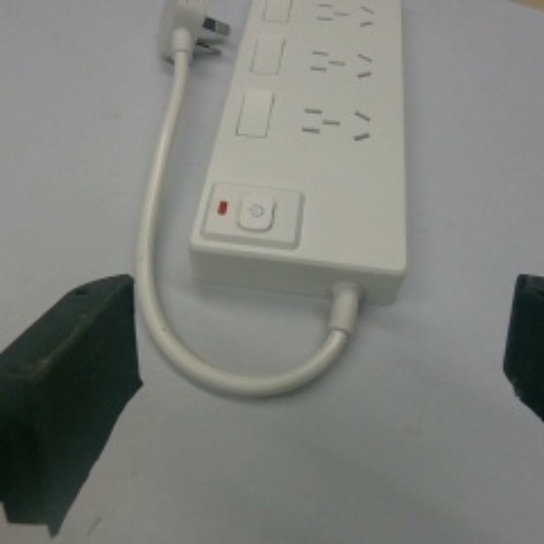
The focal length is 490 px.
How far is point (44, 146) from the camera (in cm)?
24.5
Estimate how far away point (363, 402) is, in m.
0.18
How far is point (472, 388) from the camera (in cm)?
19.0
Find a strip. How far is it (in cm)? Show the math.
Location: (311, 146)
Opposite edges: (214, 151), (404, 151)
Size in pixels = 404 - 214 = 190 px
Real size: about 8.4 cm
Depth = focal length * real size / size in pixels = 490 * 8.4 / 190 = 21.7 cm
